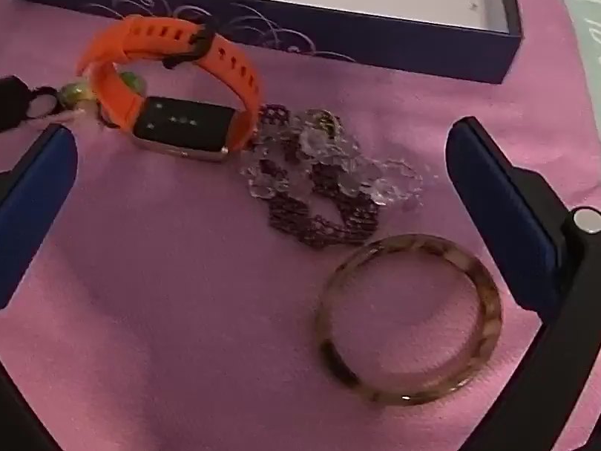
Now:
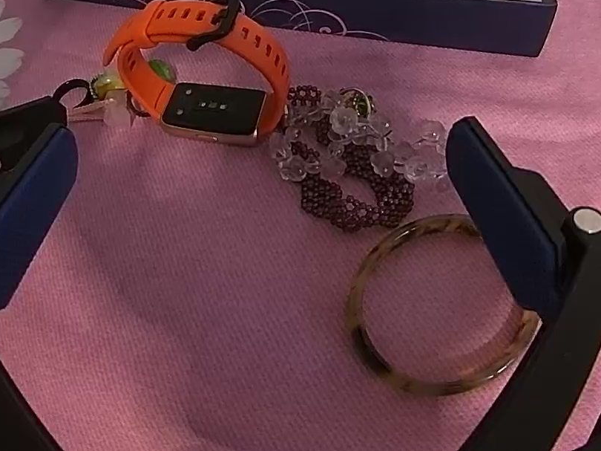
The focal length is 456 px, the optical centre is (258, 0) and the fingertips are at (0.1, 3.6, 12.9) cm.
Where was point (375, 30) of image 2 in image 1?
[344, 51]
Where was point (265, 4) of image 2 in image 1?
[237, 21]
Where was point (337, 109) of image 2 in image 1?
[307, 130]
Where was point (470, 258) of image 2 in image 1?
[433, 276]
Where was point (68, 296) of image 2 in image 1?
[42, 302]
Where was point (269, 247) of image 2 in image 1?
[238, 261]
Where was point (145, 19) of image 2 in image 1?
[121, 34]
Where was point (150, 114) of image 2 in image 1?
[119, 126]
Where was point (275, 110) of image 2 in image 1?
[245, 128]
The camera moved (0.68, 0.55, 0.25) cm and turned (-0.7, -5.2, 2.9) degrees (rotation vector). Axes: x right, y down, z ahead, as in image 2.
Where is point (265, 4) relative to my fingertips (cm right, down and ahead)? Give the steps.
Same point in image 1: (237, 21)
Lens distortion: small
With the camera's turn undone = (237, 21) rotated by (0.7, 5.2, -2.9) degrees = (279, 15)
Shift in x = 279 − 265 = 14 px
Pixels from centre = 279 − 258 = 21 px
Depth = (focal length × move right − pixels from centre × move ahead) ÷ shift = (456 × 0.68 − 21 × 0.25) ÷ 14 = (310.08 − 5.25) ÷ 14 = 304.83 ÷ 14 = 21.8 cm
Right of the camera = (x − centre x) × depth ÷ focal length = (265 − 258) × 21.8 ÷ 456 = 0.3 cm
Down from the camera = (y − centre y) × depth ÷ focal length = (4 − 0) × 21.8 ÷ 456 = 0.2 cm
Offset = (right, down, depth) − fingertips = (0.3, 0.2, 21.8) − (0.1, 3.6, 12.9) = (0.2, -3.4, 8.9) cm
Between the fingers? no
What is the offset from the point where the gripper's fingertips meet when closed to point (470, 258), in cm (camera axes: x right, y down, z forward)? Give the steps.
Same point in image 1: (433, 276)
Lens distortion: too large to triangulate
Depth ≈ 12.2 cm
Right of the camera ≈ 7.1 cm
Down from the camera ≈ 8.6 cm
Offset = (right, down, depth) − fingertips = (7.1, 8.6, 12.2) − (0.1, 3.6, 12.9) = (7.0, 5.0, -0.7) cm
Between the fingers? no
